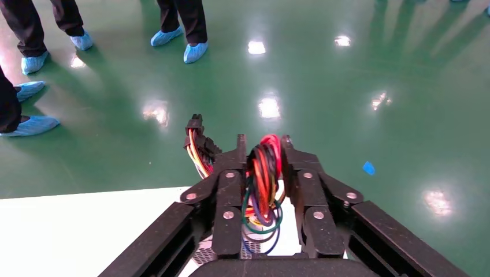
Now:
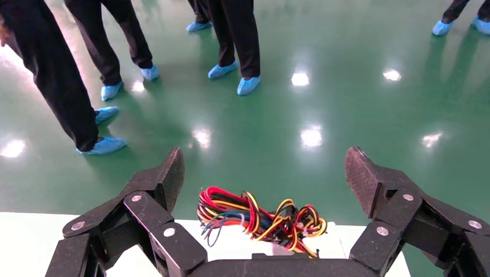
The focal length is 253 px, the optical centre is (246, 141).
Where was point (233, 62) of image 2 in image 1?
[177, 27]
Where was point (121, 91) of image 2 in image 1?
[47, 63]
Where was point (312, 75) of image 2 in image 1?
[264, 40]
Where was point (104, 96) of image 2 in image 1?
[26, 69]
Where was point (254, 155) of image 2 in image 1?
[206, 125]
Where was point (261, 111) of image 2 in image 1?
[211, 79]
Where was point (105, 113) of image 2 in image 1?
[29, 90]
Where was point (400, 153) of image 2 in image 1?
[347, 114]
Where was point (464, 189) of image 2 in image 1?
[402, 144]
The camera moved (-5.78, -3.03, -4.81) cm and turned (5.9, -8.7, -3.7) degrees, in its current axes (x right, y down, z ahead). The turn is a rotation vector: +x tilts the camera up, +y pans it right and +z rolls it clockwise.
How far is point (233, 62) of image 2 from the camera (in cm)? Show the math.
In image 1: (177, 27)
Lens distortion: small
With the camera's turn undone = (177, 27) rotated by (-5.9, 8.7, 3.7) degrees = (225, 57)
Parallax in x = 225 − 233 = -8 px, too small to triangulate
Depth ≈ 216.5 cm
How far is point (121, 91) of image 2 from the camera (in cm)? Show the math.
In image 1: (47, 63)
Lens distortion: small
With the camera's turn undone = (47, 63) rotated by (-5.9, 8.7, 3.7) degrees = (111, 87)
Parallax in x = 111 − 121 = -10 px
Pixels from centre = 111 − 246 = -135 px
Depth = (focal length × move right − pixels from centre × move ahead) / parallax = (253 × (-5.78) − (-135) × (-4.81)) / (-10) = (-1462.34 − 649.35) / (-10) = -2111.69 / (-10) = 211.2 cm
